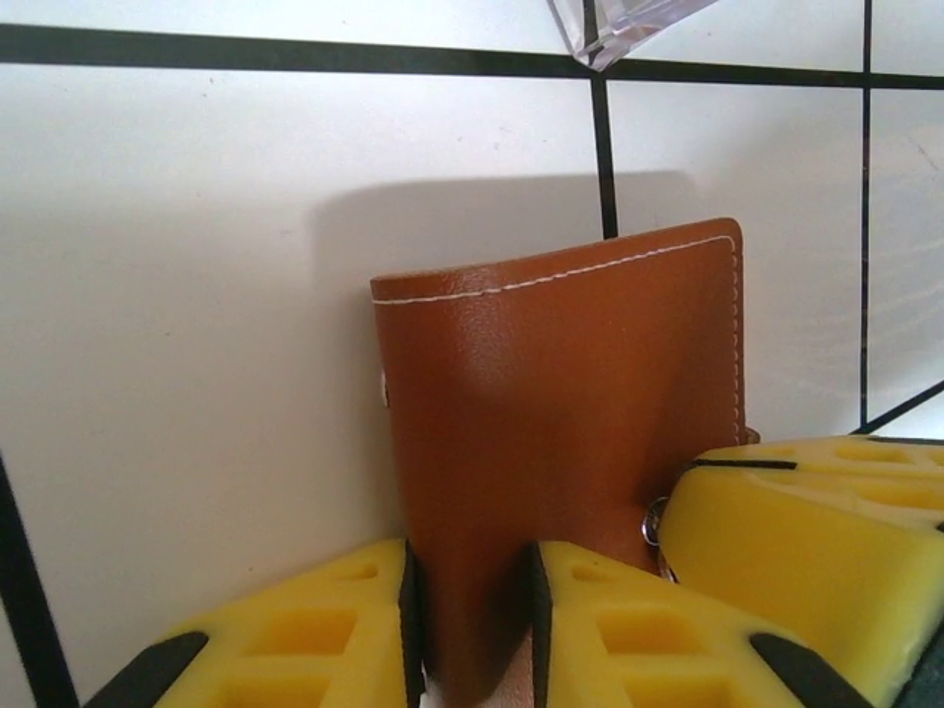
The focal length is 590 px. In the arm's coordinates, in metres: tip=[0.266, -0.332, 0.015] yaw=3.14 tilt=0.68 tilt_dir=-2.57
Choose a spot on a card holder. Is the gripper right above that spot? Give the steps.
Card holder: pixel (568, 443)
Spot straight below the gripper: (477, 569)
Error right in the picture ≈ 0.011 m
Error up in the picture ≈ 0.021 m
Picture right, in the arm's axes = (cos(yaw), sin(yaw)) = (cos(3.14), sin(3.14)) = (-1.000, 0.002)
Picture up, in the arm's axes = (-sin(yaw), cos(yaw)) = (-0.002, -1.000)
Move = error right × picture right + error up × picture up = 0.011 × (-1.000, 0.002) + 0.021 × (-0.002, -1.000) = (-0.011, -0.021) m
Goal = tip + move = (0.266, -0.332) + (-0.011, -0.021) = (0.255, -0.353) m
Distance to move = √((-0.011)² + (-0.021)²) = 0.024 m
Lined up (within 0.02 m)? 0.024 ≥ 0.02, so no
